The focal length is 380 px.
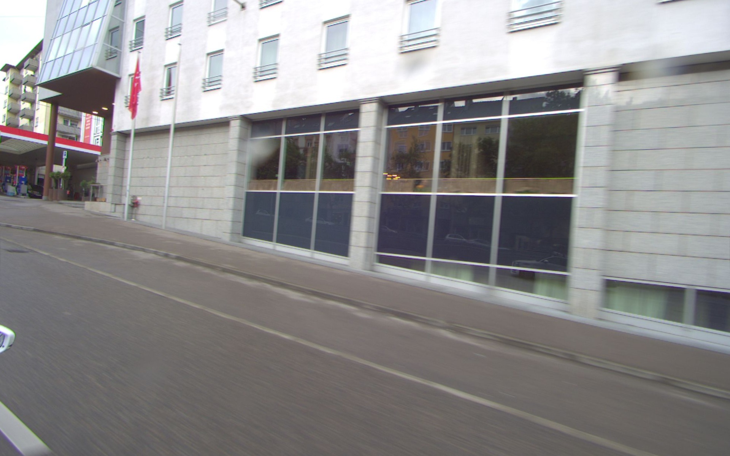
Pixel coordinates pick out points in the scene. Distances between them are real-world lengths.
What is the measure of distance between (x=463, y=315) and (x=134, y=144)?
66.1 ft

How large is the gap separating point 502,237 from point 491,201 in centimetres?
102

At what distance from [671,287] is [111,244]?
50.8 ft

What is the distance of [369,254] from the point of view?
480 inches

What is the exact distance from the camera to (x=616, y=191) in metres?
9.05

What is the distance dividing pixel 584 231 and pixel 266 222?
36.1 feet

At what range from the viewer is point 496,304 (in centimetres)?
872

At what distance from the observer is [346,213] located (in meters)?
13.0

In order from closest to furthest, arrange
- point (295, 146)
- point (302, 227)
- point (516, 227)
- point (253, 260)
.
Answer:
point (516, 227) < point (253, 260) < point (302, 227) < point (295, 146)

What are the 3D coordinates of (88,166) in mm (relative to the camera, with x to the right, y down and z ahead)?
(-37459, -9325, 50559)

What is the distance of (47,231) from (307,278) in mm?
10053

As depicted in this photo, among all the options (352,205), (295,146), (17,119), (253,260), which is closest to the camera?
(253,260)

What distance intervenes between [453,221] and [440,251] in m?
0.94

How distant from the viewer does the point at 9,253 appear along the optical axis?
29.1 feet

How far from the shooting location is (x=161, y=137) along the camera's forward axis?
18.8 meters

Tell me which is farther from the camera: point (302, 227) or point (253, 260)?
point (302, 227)

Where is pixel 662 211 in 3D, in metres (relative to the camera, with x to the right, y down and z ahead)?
(6.76, -0.59, 8.58)

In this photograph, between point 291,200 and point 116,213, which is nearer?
point 291,200

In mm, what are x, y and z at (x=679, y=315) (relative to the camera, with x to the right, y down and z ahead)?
(7268, 1736, 8726)

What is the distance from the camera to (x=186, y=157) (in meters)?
17.7

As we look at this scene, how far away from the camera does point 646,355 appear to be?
601 cm

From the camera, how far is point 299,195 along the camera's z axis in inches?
558

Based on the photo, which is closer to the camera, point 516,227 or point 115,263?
point 115,263
